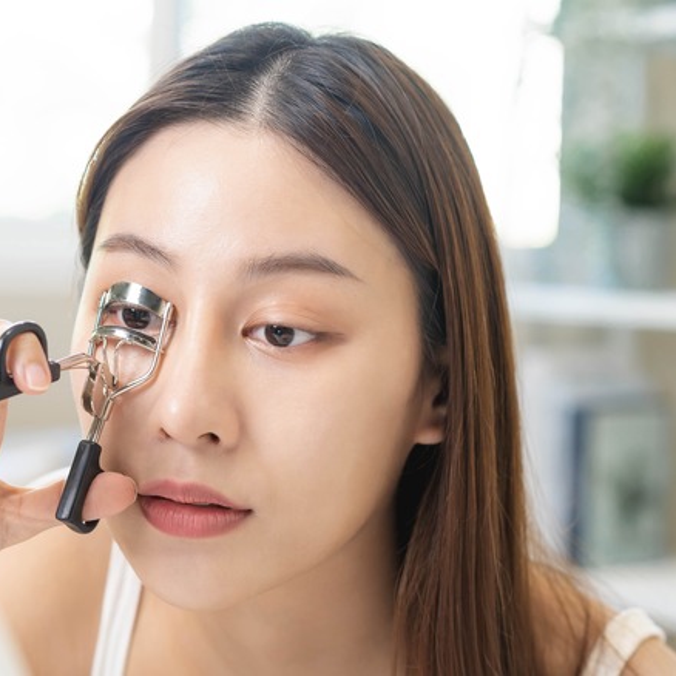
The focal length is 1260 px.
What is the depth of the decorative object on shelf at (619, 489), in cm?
242.4
